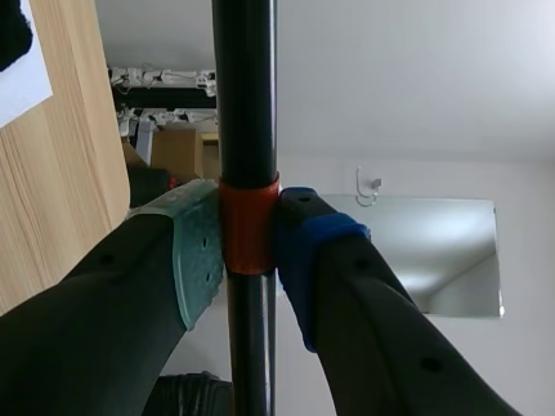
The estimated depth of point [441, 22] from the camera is 1.82m.
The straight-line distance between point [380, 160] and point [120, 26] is 1.54m.
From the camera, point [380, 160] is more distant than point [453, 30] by 0.95m.
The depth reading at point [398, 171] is 2.78m.
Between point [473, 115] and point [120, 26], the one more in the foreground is point [120, 26].
